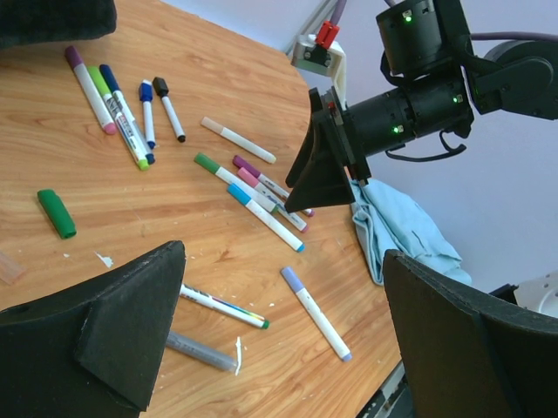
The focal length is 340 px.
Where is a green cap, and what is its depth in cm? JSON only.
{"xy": [202, 158], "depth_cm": 41.2}
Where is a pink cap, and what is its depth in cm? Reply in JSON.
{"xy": [245, 174], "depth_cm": 45.0}
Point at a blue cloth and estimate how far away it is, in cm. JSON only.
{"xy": [390, 221], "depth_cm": 61.2}
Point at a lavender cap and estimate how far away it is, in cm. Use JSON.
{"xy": [74, 60], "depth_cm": 37.0}
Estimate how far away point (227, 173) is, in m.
0.422
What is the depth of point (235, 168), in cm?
45.8
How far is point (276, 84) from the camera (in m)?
0.733
